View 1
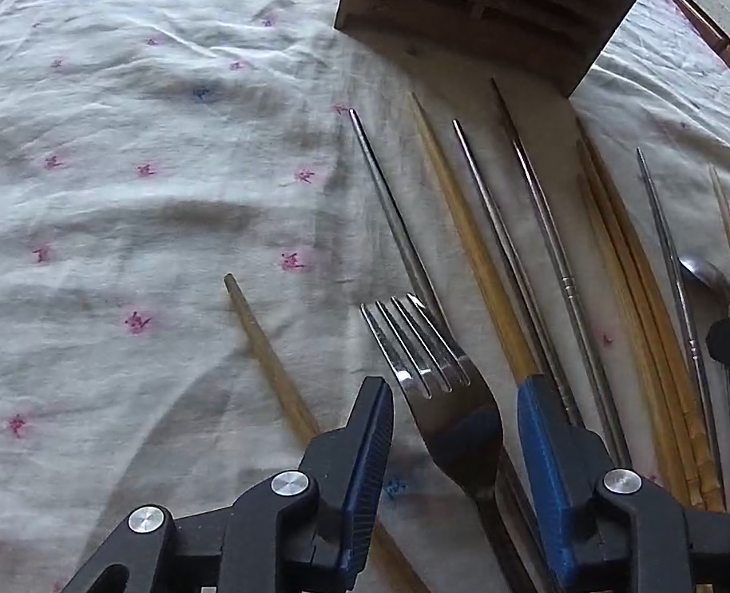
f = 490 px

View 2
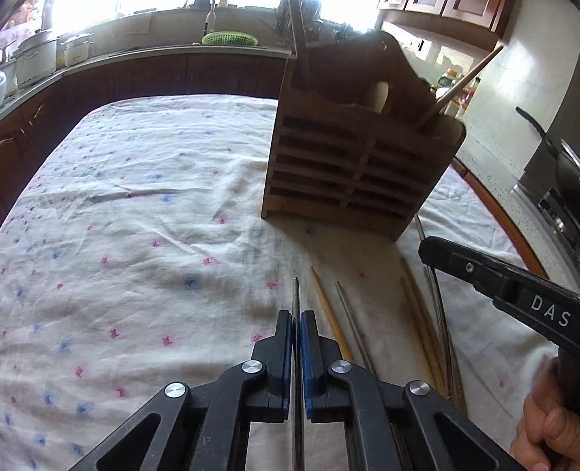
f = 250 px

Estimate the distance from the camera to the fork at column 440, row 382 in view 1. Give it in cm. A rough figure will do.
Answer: Approx. 14 centimeters.
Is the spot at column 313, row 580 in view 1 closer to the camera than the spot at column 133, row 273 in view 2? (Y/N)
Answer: Y.
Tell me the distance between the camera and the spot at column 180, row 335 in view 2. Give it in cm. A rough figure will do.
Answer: Approx. 15 centimeters.
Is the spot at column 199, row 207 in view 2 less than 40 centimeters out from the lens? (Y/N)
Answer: Y.
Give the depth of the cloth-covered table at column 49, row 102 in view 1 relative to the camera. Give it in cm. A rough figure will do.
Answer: Approx. 18 centimeters.
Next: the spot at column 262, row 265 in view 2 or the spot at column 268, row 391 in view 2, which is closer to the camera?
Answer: The spot at column 268, row 391 in view 2.
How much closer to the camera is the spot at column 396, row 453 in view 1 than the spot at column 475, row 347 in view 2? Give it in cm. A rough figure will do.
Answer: 4 centimeters.
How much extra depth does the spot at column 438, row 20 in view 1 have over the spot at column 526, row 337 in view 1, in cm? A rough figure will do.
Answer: Approx. 7 centimeters.
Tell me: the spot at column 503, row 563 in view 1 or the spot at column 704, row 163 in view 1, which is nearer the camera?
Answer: The spot at column 503, row 563 in view 1.
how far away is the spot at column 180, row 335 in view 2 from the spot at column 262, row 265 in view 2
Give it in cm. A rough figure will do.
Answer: Approx. 9 centimeters.
